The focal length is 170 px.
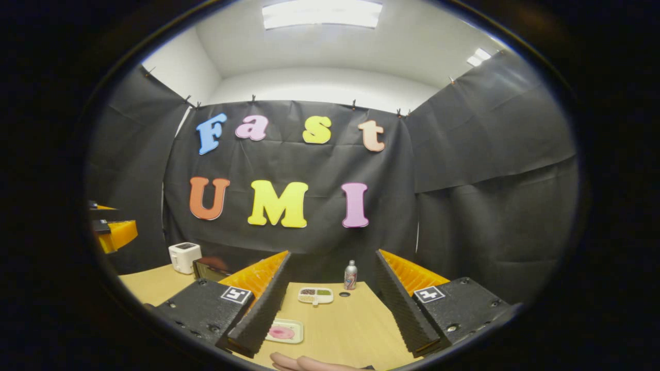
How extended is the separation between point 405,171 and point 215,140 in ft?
4.630

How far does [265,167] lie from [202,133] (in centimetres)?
69.8

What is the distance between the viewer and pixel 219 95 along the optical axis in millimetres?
1251

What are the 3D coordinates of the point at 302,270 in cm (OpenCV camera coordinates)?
(-17.9, 56.3, 89.6)

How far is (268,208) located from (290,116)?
2.513 feet

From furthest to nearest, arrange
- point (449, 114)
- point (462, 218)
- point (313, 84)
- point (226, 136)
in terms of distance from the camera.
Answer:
point (313, 84) → point (226, 136) → point (449, 114) → point (462, 218)

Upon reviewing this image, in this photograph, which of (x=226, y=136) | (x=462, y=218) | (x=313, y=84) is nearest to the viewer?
(x=462, y=218)

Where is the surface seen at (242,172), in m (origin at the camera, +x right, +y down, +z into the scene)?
(-0.580, -0.120, 0.963)

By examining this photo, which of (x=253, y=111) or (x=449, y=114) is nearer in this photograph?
(x=449, y=114)

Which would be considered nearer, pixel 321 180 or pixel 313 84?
pixel 321 180

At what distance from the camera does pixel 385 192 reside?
104.1cm

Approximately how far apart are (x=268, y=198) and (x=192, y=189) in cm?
61.4

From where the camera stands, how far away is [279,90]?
4.434 ft

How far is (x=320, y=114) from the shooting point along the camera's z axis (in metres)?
1.142

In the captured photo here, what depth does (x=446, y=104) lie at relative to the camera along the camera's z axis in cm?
76.2

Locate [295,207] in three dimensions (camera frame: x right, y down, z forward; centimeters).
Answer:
(-21.8, 12.7, 97.4)

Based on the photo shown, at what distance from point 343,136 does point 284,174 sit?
1.633 feet

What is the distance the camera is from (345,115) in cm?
117.0

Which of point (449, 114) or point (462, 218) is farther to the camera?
point (449, 114)

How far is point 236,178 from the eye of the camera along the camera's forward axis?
3.109ft

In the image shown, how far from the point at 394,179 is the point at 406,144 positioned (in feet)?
1.125

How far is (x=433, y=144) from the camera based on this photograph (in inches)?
35.09

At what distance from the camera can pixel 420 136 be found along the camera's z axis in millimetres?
1021
